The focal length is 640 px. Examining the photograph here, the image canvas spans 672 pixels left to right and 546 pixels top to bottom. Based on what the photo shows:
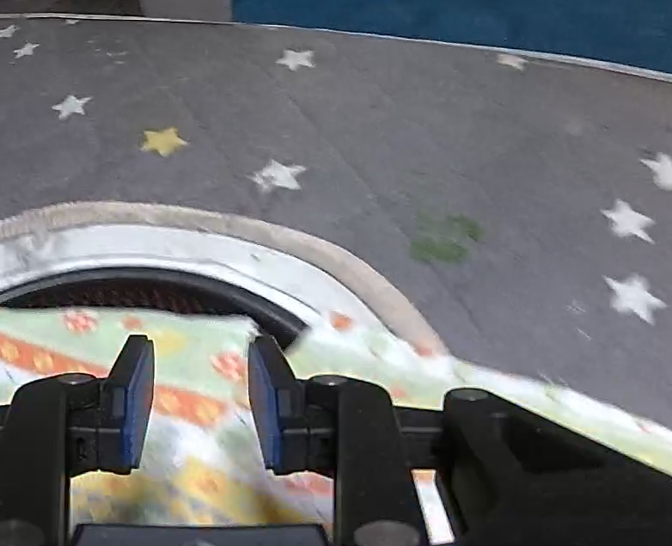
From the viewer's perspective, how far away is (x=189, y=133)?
0.346 m

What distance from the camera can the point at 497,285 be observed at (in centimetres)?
26.7

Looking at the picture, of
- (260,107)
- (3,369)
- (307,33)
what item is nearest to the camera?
(3,369)

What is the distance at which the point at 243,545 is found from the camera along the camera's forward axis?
5.6cm

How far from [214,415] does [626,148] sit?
254mm

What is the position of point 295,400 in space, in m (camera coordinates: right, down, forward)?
(-0.006, 0.021, 0.104)

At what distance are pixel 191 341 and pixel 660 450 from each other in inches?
7.29

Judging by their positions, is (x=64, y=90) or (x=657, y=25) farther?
(x=657, y=25)

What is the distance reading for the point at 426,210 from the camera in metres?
0.299

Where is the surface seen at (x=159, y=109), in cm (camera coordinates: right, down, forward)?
(-10.4, -9.7, 36.4)

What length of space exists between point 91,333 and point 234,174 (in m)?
0.113

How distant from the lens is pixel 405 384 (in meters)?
0.235

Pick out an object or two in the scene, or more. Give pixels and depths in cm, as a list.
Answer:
- grey starred worktop (371, 135): 33.8 cm
- garment (199, 376): 24.1 cm

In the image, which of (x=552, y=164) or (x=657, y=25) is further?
(x=657, y=25)

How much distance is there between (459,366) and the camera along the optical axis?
0.238 metres

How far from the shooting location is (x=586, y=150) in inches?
12.76

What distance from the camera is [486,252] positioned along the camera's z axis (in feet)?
0.917

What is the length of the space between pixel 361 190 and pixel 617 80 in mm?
196
